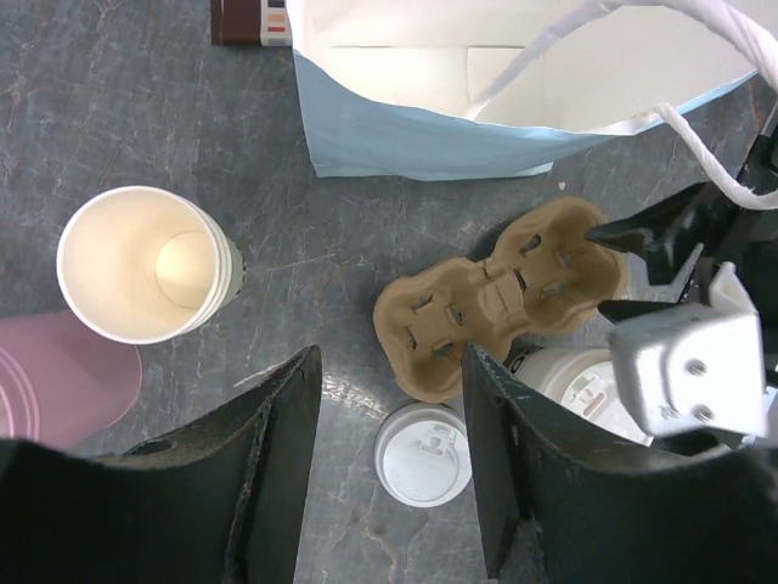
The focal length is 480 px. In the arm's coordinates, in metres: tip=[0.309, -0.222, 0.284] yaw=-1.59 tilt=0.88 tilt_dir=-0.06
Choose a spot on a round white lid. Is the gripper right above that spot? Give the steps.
Round white lid: pixel (422, 453)
Where the gripper would land: (380, 318)
Gap right in the image ≈ 0.035 m
Gap up in the image ≈ -0.118 m
Image right, in the arm's axes = (cos(yaw), sin(yaw)) = (cos(-1.59), sin(-1.59)) = (-0.019, -1.000)
Image up, in the arm's axes = (-sin(yaw), cos(yaw)) = (1.000, -0.019)
Move = gap right × image right + gap up × image up = 0.035 × (-0.019, -1.000) + (-0.118) × (1.000, -0.019) = (-0.119, -0.033) m
Target = tip + move = (0.309, -0.222) + (-0.119, -0.033) = (0.190, -0.255) m
Distance to move = √((-0.119)² + (-0.033)²) = 0.123 m
Lined up (within 0.02 m)? 0.123 ≥ 0.02, so no
